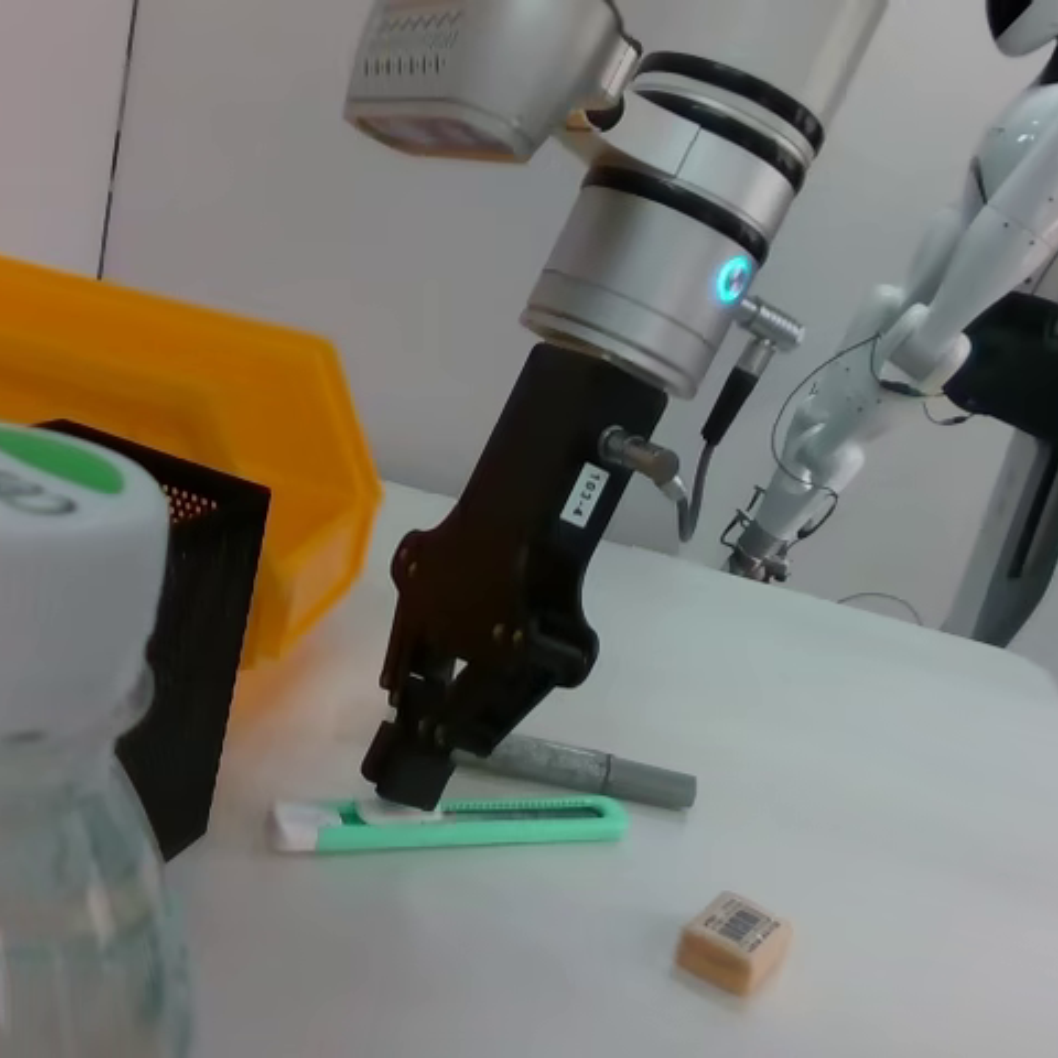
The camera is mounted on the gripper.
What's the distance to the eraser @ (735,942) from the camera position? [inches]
15 inches

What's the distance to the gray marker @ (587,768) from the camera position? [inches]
19 inches

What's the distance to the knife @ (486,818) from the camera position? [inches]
17 inches

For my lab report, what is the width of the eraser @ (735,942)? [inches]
1 inch

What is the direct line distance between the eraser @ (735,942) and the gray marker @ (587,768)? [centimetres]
10 centimetres

